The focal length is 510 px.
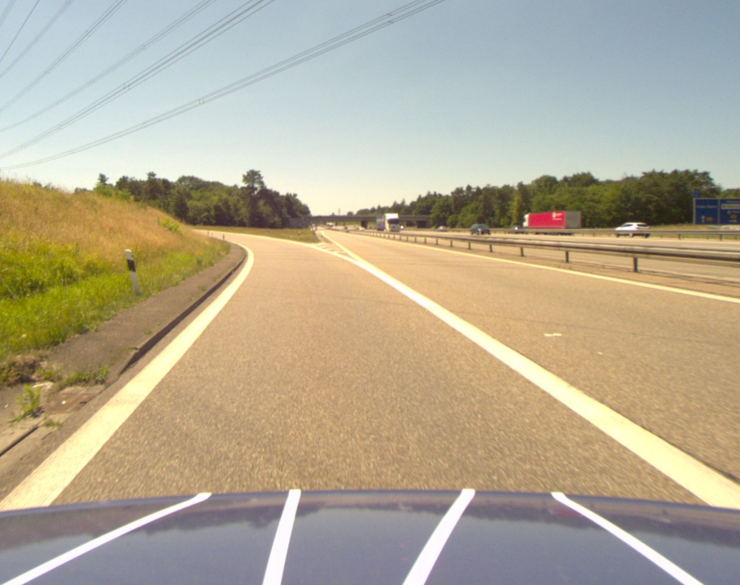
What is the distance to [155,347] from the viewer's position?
675 centimetres

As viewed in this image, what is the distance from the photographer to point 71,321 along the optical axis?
7521 mm

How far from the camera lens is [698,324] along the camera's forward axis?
9.43m

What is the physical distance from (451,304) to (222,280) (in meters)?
7.11

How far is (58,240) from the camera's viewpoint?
12776mm

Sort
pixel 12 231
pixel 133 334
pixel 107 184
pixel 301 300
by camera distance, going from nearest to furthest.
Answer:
pixel 133 334
pixel 301 300
pixel 12 231
pixel 107 184

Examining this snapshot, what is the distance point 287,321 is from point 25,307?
4432 millimetres

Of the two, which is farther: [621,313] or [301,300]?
[301,300]

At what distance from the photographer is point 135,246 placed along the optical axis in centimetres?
1700

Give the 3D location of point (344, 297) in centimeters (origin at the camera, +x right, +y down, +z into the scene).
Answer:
(-74, 8, 1273)

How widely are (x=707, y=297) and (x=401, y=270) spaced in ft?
31.7

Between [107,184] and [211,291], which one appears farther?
[107,184]

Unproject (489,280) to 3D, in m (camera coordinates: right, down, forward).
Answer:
(3.44, -0.45, 16.21)

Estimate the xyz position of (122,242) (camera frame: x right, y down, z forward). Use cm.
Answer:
(-869, -171, 1668)

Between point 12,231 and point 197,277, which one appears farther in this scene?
point 197,277

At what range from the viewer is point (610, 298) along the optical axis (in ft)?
40.6

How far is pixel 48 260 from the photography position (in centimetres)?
989

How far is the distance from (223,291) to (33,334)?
7.23 m

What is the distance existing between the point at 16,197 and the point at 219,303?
10056 millimetres

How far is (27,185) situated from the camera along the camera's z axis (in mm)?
17585

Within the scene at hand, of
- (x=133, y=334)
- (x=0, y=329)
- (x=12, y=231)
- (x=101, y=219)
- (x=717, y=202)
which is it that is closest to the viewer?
(x=0, y=329)

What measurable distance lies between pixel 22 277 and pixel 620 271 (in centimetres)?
1844

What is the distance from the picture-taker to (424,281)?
1596 centimetres
